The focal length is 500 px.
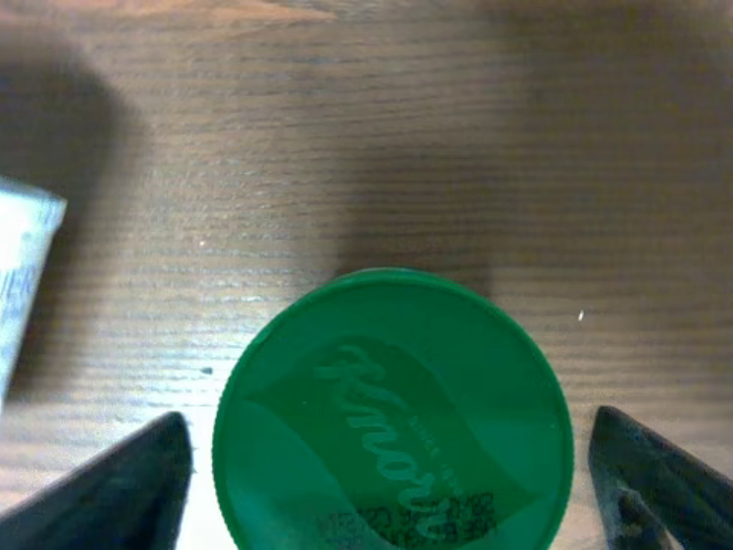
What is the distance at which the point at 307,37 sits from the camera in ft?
0.567

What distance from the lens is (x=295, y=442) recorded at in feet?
0.294

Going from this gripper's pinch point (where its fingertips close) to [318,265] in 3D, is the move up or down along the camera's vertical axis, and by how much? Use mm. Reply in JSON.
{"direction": "up", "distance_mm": 38}

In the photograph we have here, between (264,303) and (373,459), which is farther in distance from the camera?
(264,303)

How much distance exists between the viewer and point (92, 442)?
175mm

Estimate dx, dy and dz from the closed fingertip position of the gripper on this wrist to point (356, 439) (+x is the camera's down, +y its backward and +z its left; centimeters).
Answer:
(-0.5, 0.5, 0.5)

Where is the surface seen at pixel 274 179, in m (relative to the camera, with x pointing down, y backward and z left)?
(-0.033, -0.173, 0.032)

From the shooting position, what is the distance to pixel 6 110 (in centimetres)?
17.6

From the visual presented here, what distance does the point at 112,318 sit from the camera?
17.5 cm

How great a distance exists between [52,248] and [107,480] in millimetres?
136

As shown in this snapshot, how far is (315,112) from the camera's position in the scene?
0.567 ft

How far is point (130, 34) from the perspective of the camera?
0.573 feet

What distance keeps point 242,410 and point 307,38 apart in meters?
0.135

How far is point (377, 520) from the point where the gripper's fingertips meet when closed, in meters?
0.011

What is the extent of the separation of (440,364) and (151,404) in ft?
0.413

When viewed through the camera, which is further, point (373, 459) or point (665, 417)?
point (665, 417)

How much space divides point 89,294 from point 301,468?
4.88 inches

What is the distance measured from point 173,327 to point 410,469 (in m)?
0.115

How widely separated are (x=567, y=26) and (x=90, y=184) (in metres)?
0.176

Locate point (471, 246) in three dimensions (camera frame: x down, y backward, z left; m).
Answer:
(-0.010, -0.172, -0.037)

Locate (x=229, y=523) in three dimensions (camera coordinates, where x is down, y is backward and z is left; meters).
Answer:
(0.044, -0.089, 0.024)

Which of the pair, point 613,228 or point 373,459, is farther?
point 613,228

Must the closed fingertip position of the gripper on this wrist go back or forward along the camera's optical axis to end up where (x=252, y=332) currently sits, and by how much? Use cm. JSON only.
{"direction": "forward", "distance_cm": 7.9}

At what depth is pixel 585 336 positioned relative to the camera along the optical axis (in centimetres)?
17.1

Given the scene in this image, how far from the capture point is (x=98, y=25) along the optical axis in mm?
175
